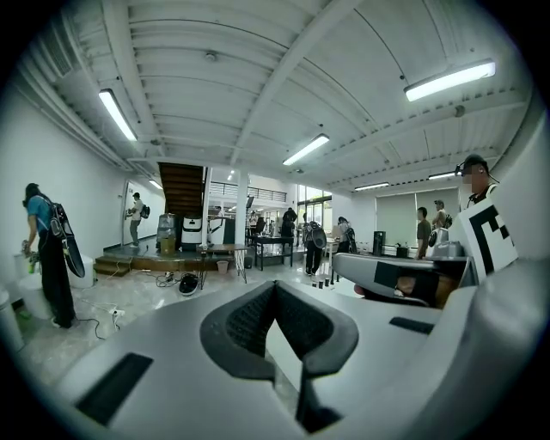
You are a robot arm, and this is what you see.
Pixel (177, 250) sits three hundred twenty-five centimetres from the camera.
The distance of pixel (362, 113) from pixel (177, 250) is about five hundred twenty-two centimetres.
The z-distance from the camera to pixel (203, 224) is three hundred thirty-six centimetres.
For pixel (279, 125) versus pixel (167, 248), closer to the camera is pixel (279, 125).
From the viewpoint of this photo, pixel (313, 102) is one hundred forty centimetres away.
